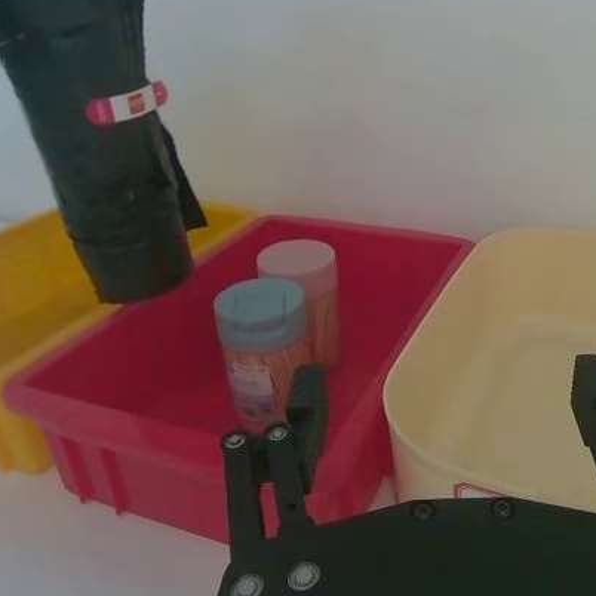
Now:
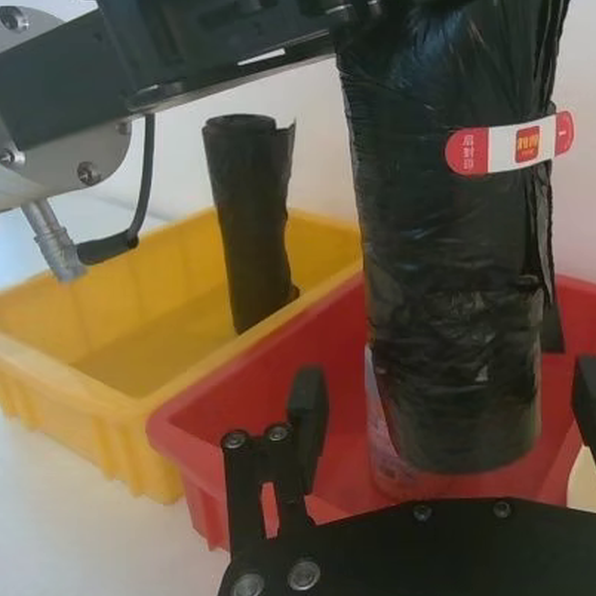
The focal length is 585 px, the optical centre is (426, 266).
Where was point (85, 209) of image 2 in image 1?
out of view
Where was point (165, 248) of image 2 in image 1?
[19, 243]
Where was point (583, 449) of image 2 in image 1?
[401, 356]
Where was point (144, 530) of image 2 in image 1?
[15, 496]
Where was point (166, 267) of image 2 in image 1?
[23, 262]
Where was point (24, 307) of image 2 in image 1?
out of view
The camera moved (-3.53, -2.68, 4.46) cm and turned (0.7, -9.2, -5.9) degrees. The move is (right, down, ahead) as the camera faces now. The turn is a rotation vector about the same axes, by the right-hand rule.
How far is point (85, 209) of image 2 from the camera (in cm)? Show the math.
Same point in image 1: out of view, so can't triangulate
Depth by eye ≈ 64.6 cm
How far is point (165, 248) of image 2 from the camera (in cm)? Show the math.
Same point in image 1: (19, 243)
Lens distortion: small
Corrected for the turn = (19, 243) rotated by (-0.7, 9.2, 5.9) degrees = (149, 218)
Disparity in y = 218 − 248 = -30 px
Pixels from centre = 218 − 266 = -48 px
Depth = (focal length × move down − pixels from centre × move ahead) / disparity = (585 × (-2.68) − (-48) × 4.46) / (-30) = (-1567.8 − (-214.08)) / (-30) = -1353.72 / (-30) = 45.1 cm
